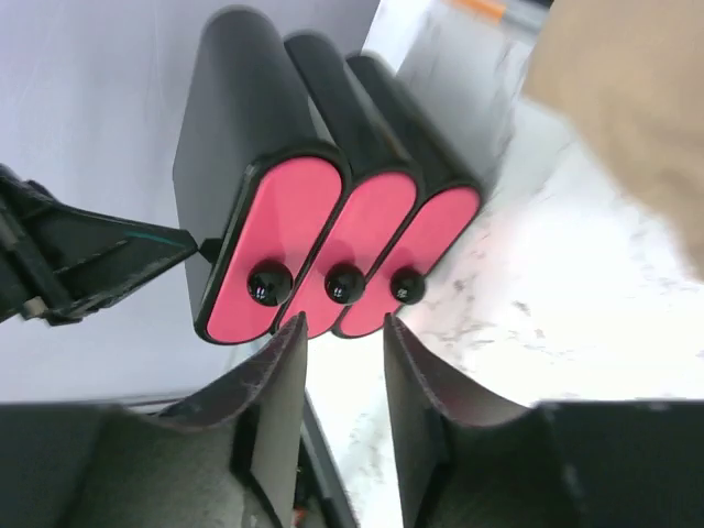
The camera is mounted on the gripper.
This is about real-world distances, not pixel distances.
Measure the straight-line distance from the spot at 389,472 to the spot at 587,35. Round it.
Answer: Around 15 in.
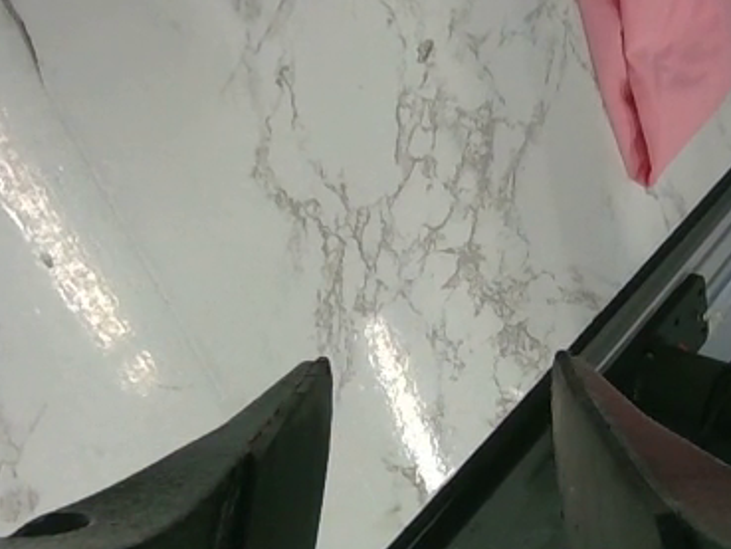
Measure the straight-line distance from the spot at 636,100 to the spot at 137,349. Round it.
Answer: Around 13 in.
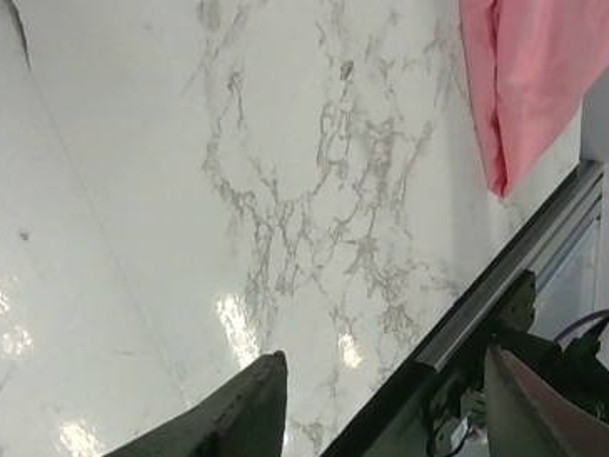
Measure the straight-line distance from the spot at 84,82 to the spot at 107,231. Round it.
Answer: Around 2 in.
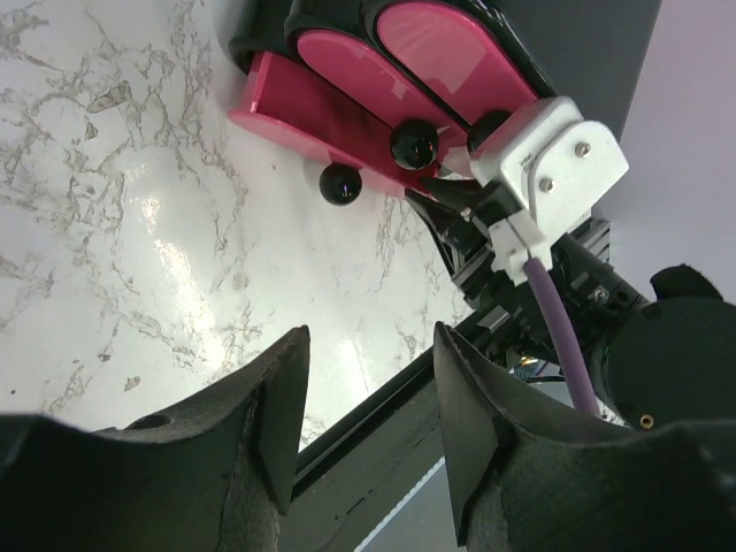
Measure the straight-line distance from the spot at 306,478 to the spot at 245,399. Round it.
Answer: Around 14 in.
